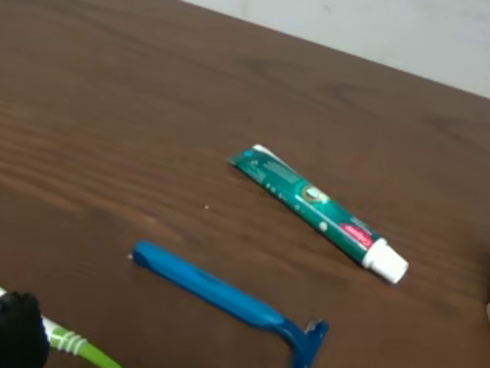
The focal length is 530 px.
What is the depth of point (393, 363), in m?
0.293
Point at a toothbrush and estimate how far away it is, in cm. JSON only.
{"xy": [70, 342], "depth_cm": 24.6}
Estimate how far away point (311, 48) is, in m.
0.606
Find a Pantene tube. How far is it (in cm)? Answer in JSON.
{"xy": [367, 248], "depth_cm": 33.7}
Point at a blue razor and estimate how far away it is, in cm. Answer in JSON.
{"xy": [153, 258], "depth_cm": 29.3}
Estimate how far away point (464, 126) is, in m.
0.560
